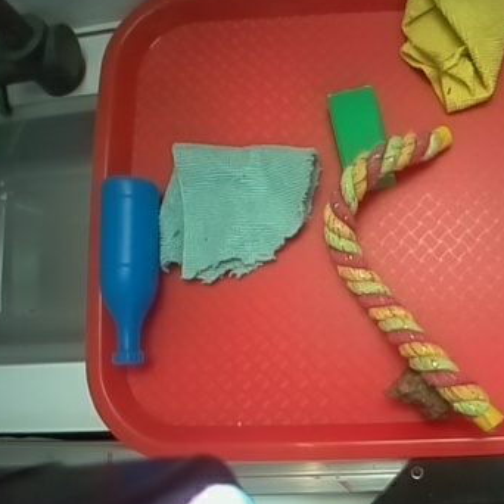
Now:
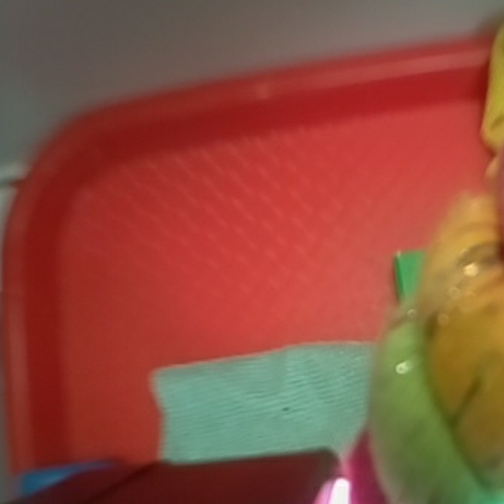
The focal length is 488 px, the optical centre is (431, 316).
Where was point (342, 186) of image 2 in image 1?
[315, 51]
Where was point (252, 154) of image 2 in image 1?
[263, 27]
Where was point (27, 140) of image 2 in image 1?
[123, 6]
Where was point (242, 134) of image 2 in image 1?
[259, 15]
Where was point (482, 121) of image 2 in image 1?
[402, 21]
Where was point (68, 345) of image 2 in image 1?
[138, 127]
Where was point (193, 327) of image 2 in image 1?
[216, 122]
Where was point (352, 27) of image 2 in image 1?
out of view
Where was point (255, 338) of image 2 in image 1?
[252, 131]
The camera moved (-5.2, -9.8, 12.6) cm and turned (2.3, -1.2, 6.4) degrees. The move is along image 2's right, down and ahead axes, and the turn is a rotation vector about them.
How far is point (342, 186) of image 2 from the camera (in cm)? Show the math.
Same point in image 1: (315, 51)
Lens distortion: too large to triangulate
Depth ≈ 18.5 cm
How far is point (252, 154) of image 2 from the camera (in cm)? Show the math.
Same point in image 1: (263, 27)
Lens distortion: too large to triangulate
Depth ≈ 18.7 cm
